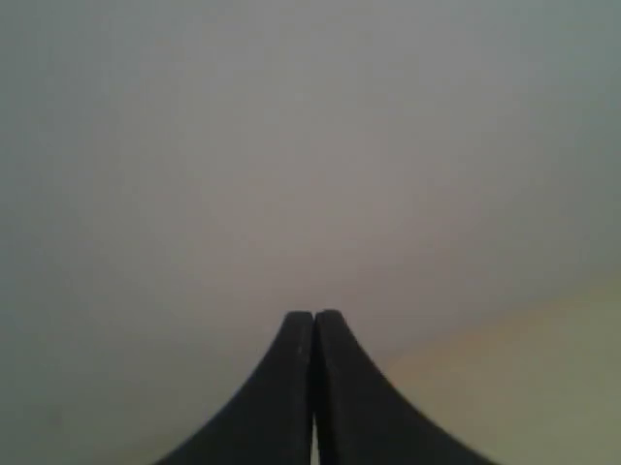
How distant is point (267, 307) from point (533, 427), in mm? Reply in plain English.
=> Going straight from point (533, 427) to point (267, 307) covers 315 mm.
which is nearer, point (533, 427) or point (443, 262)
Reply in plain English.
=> In the comparison between point (533, 427) and point (443, 262), the closer to the camera is point (533, 427).
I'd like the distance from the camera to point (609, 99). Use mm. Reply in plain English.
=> From the lens, point (609, 99) is about 525 mm away.
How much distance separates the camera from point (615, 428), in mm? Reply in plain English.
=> The scene depth at point (615, 428) is 461 mm.
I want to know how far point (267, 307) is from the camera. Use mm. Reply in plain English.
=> Seen from the camera, point (267, 307) lies at a depth of 586 mm.
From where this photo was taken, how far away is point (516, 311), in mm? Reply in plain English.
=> Point (516, 311) lies at roughly 619 mm from the camera.
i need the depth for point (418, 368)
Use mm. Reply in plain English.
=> Judging by eye, point (418, 368) is 645 mm from the camera.
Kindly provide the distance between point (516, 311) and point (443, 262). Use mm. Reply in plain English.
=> distance from point (516, 311) to point (443, 262) is roughly 129 mm
